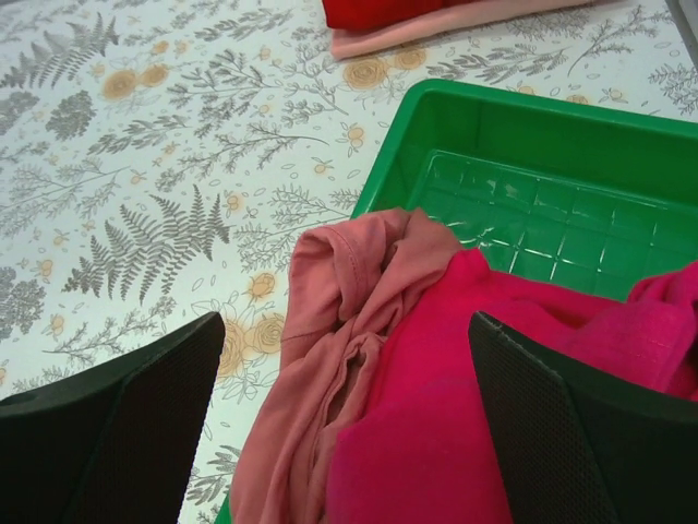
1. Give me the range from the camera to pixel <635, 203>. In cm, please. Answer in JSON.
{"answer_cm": 28.1}
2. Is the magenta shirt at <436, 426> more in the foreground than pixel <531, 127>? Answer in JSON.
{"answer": true}
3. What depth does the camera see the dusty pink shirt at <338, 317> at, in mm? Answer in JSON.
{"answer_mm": 233}
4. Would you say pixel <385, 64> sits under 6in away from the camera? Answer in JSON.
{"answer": false}
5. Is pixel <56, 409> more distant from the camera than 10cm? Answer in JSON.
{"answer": false}
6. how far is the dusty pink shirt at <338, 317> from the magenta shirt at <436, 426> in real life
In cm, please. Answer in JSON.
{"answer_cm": 7.6}
